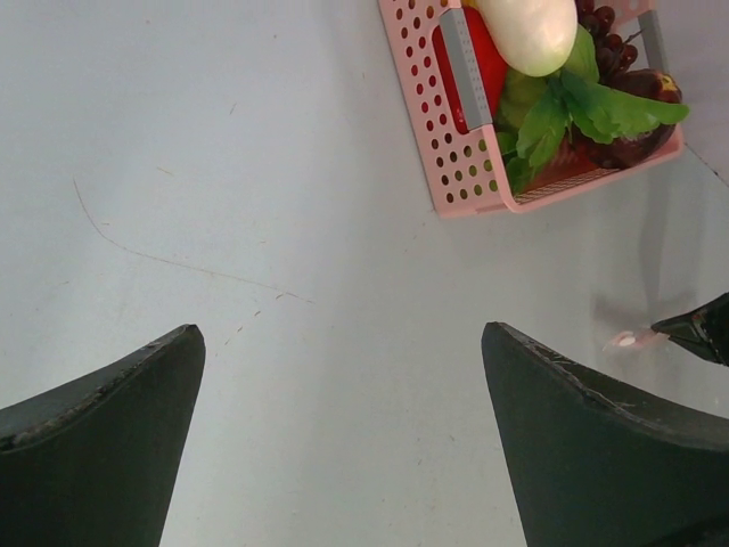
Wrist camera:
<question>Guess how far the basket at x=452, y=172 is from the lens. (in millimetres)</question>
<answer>385 mm</answer>
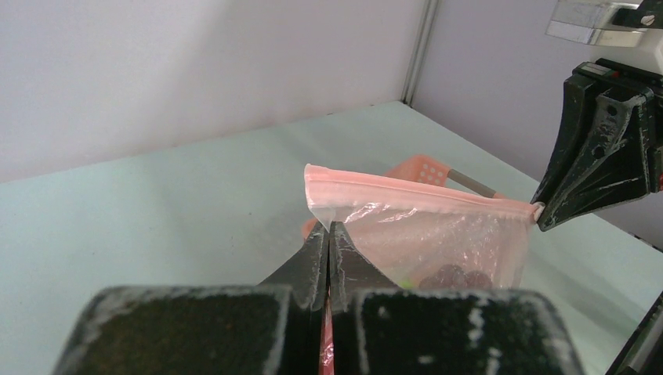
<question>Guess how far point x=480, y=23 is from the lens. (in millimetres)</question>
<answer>795 mm</answer>
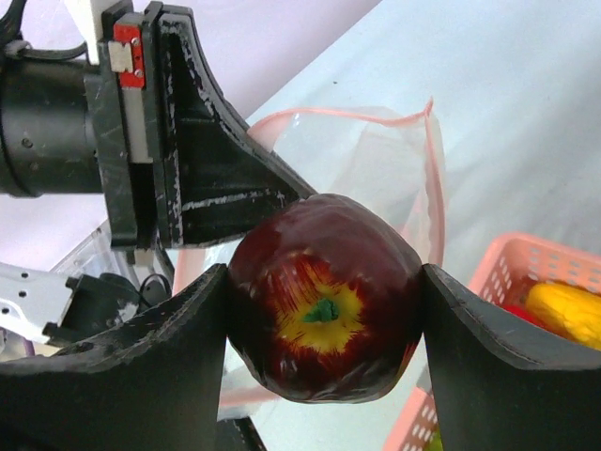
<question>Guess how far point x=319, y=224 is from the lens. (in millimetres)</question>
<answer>119 mm</answer>
